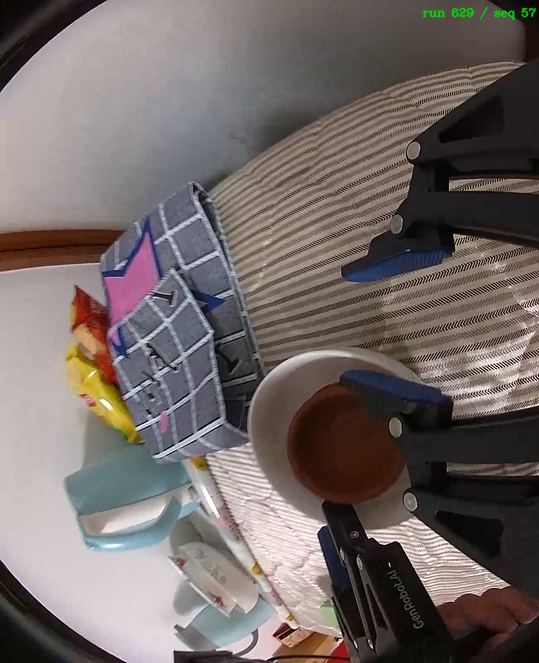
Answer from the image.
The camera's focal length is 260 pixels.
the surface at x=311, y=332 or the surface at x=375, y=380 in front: the surface at x=375, y=380
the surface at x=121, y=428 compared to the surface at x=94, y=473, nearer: the surface at x=94, y=473
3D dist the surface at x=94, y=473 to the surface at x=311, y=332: 14.0 in
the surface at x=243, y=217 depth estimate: 8.6 in
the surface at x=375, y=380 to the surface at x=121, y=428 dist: 14.8 in
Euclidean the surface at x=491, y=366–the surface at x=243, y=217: 9.1 in
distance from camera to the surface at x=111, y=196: 12.1 in
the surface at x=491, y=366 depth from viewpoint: 4.7 in
